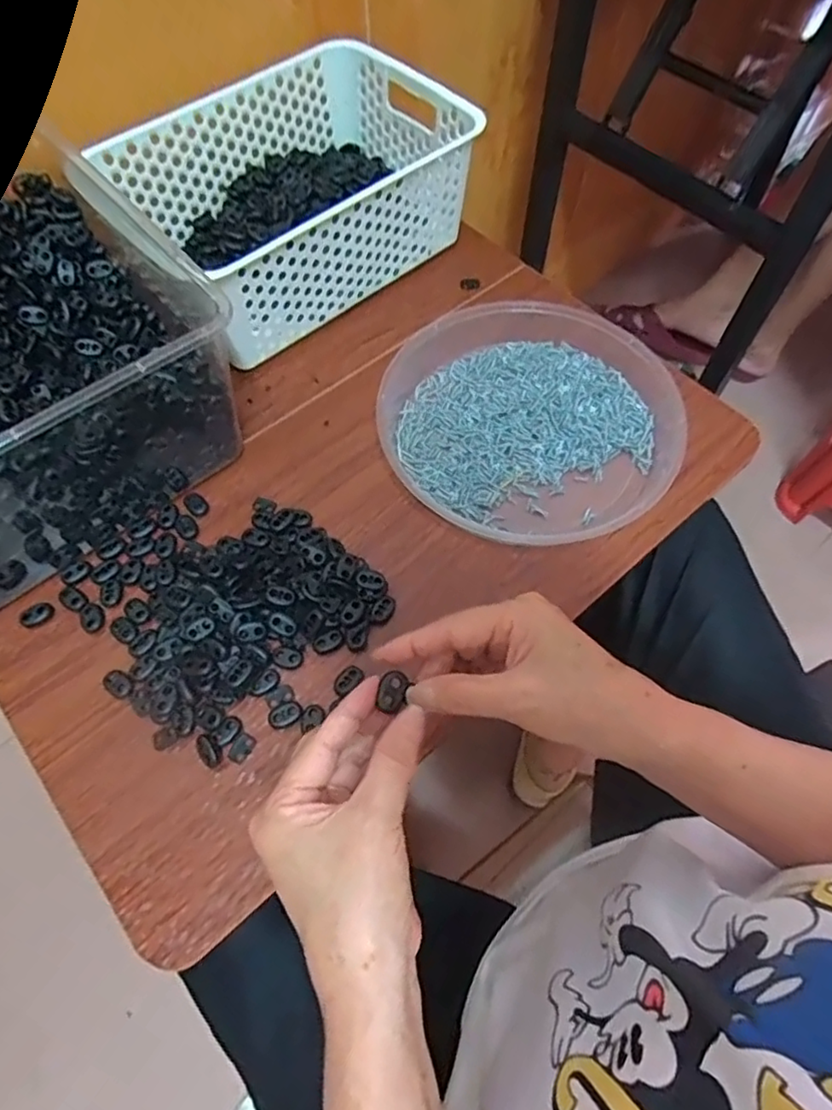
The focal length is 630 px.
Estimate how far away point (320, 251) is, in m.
0.523
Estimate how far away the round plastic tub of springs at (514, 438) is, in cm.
50.8
